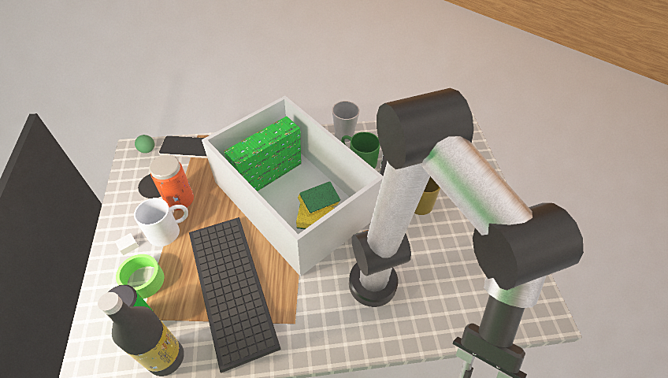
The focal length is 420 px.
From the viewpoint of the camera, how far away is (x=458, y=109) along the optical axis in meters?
0.51

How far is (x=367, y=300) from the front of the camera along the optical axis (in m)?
0.94

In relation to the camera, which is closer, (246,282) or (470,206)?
(470,206)

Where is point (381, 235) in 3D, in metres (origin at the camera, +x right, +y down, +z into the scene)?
(0.085, 0.084, 0.744)

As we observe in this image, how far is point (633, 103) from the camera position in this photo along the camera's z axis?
7.753ft

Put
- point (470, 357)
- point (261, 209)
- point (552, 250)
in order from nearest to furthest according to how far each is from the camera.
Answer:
point (552, 250) → point (470, 357) → point (261, 209)

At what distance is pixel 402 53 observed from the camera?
8.523ft

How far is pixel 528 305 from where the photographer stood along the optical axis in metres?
0.52

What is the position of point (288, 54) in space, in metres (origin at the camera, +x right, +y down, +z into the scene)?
(-0.278, -0.825, 2.564)

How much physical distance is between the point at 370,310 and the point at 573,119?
1.91 metres

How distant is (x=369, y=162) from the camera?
117.5 cm

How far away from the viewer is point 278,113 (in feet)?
3.79

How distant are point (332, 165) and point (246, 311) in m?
0.43

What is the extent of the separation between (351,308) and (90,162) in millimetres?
1643

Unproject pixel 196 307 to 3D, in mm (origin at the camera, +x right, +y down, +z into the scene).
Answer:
(-313, 270, 950)

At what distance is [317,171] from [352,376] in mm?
749

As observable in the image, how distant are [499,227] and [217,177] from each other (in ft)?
2.67

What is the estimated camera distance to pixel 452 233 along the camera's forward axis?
1.09 m

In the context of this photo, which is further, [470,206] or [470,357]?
[470,357]

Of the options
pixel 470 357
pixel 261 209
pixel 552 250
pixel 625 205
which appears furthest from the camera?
pixel 625 205

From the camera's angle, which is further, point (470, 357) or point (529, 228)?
point (470, 357)

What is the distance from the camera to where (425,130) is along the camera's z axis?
1.640 feet

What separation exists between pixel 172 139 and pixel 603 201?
6.139 ft
